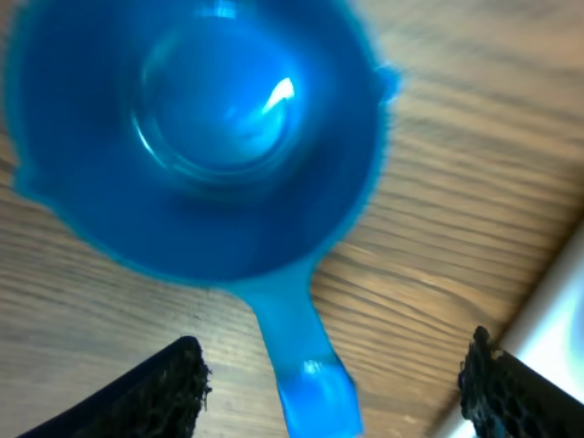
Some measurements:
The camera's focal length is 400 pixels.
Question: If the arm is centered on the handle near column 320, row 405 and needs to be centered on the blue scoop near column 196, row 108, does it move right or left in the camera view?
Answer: left

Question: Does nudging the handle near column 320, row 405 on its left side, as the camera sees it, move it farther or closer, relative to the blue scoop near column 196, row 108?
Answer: farther

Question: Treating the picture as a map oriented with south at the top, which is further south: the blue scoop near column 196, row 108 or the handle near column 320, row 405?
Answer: the blue scoop

